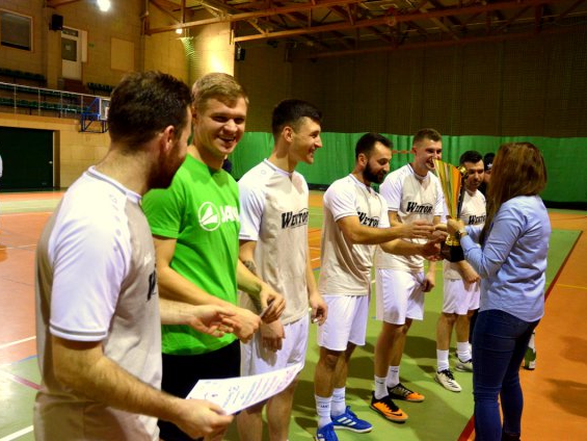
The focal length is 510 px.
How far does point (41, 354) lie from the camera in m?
1.45

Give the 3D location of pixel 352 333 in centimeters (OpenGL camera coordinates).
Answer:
(45, -85, -381)

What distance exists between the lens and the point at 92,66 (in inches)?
875

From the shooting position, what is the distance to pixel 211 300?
210cm

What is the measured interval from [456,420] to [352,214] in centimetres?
182

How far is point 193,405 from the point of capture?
4.44ft

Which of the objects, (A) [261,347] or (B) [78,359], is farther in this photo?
(A) [261,347]

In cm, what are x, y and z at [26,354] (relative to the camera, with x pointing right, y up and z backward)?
(-255, -128, -483)

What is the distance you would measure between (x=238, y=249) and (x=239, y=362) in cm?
57

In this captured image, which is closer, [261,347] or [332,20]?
[261,347]

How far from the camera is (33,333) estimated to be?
544 centimetres

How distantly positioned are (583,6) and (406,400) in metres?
23.7

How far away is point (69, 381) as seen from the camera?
1275mm

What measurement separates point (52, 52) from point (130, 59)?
11.4ft

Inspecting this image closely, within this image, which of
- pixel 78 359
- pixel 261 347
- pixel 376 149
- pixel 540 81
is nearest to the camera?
pixel 78 359

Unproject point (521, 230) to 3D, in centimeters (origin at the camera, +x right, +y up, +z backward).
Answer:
(123, -5, -273)

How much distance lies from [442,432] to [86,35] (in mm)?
22752

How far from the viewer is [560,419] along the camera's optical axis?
3.94 meters

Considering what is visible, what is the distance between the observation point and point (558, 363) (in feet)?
16.6

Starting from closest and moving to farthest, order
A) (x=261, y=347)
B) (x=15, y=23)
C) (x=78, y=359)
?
(x=78, y=359)
(x=261, y=347)
(x=15, y=23)

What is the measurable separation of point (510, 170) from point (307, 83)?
27.2 metres

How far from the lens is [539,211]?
277 centimetres
